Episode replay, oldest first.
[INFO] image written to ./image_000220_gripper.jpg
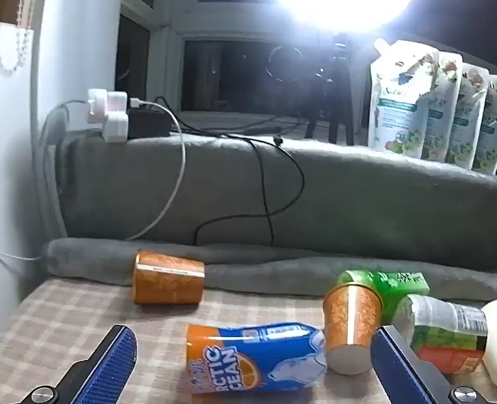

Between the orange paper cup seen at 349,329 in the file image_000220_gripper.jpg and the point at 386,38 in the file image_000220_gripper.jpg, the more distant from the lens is the point at 386,38 in the file image_000220_gripper.jpg.
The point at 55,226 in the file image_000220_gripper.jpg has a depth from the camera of 45.4 centimetres.
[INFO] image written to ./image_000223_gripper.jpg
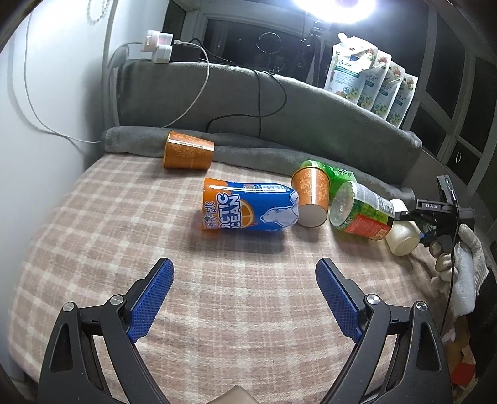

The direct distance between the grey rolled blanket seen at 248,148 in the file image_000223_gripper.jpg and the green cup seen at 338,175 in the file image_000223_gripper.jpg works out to 18.6 centimetres.
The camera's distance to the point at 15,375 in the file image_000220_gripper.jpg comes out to 22.7 centimetres.
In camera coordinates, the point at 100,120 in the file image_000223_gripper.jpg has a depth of 33.8 centimetres.
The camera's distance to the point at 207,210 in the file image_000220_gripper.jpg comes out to 44.4 centimetres.
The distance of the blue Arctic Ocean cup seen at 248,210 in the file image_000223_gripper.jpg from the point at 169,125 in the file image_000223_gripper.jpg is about 29.0 centimetres.
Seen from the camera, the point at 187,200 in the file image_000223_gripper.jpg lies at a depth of 28.1 centimetres.
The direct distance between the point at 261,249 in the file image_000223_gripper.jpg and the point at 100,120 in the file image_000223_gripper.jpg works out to 46.9 centimetres.
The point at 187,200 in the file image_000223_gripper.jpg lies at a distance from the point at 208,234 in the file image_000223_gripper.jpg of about 7.1 centimetres.
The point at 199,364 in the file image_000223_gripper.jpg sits 12.0 centimetres from the camera.
